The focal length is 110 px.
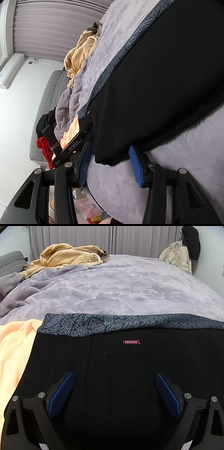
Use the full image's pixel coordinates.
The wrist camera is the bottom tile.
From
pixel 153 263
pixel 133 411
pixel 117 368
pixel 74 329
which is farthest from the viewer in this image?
pixel 153 263

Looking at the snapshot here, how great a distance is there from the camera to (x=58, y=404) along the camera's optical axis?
0.065m

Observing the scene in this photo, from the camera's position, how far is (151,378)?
100 millimetres

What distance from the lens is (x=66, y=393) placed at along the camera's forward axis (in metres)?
0.081

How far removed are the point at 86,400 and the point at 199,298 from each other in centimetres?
46.2

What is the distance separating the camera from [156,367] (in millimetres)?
107

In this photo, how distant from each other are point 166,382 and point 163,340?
6.5 cm

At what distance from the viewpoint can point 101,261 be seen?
61.1 cm

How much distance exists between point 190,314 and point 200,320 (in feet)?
0.089

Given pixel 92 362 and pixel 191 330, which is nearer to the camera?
pixel 92 362

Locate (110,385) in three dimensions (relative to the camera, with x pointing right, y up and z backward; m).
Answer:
(-0.002, -0.046, -0.096)

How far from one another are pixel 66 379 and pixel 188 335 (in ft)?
0.577

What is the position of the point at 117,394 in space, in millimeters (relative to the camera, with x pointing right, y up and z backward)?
(5, -53, -90)

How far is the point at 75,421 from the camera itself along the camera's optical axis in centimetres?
7.1

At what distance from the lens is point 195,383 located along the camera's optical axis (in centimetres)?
8.7

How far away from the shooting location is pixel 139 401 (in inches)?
3.34

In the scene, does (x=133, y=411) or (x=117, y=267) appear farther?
(x=117, y=267)

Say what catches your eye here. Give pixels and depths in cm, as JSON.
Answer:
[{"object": "blanket", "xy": [122, 290], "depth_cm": 27.0}, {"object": "black pants", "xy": [148, 372], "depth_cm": 10.4}, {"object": "red label", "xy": [131, 341], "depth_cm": 13.0}, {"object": "sweater", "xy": [67, 258], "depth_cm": 51.8}]
